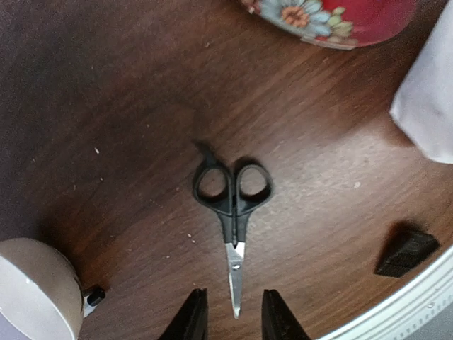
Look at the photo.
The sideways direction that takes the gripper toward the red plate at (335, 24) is right.
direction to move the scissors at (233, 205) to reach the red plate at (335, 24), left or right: right
